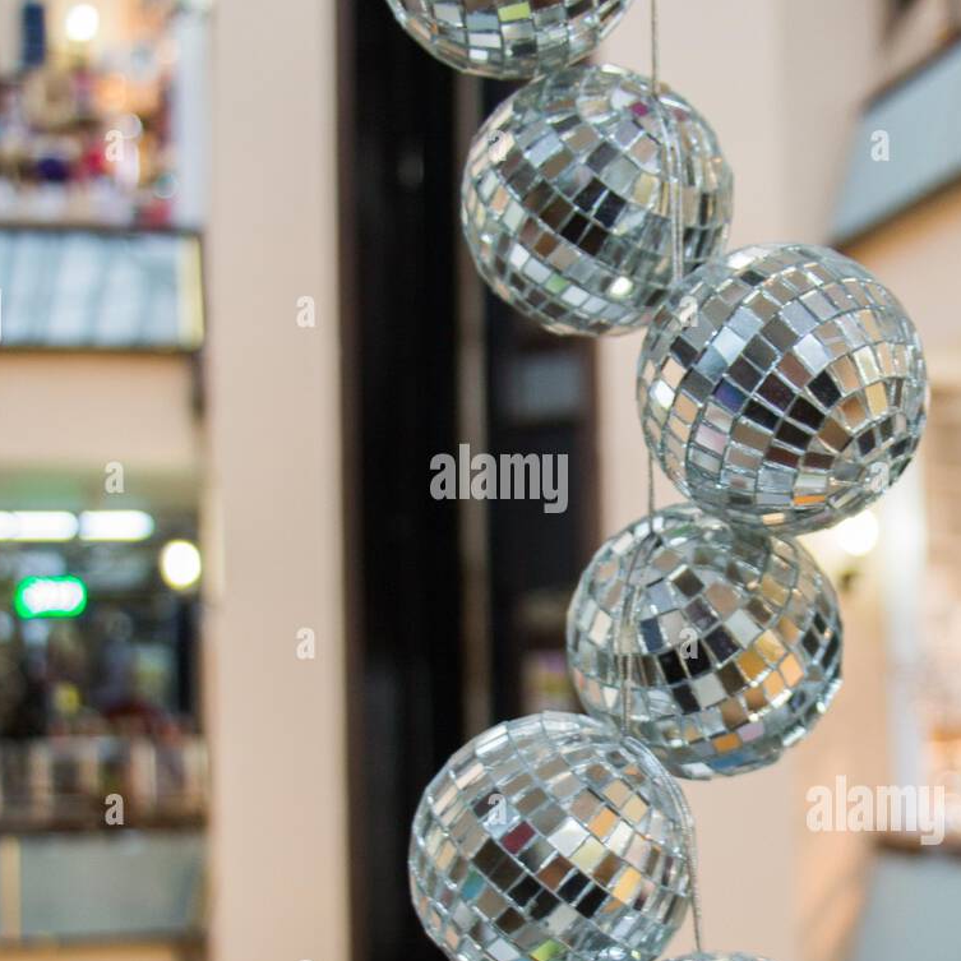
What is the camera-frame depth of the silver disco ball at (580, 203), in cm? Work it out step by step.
Opposite edges: (460, 201), (732, 201)
True size across the view ≈ 11.2 cm
Size in the image = 732 − 460 = 272 px
Focal length ≈ 1870 px
Distance from the camera = focal length × true size / size in the image = 1870 × 11.2 / 272 = 77.0 cm
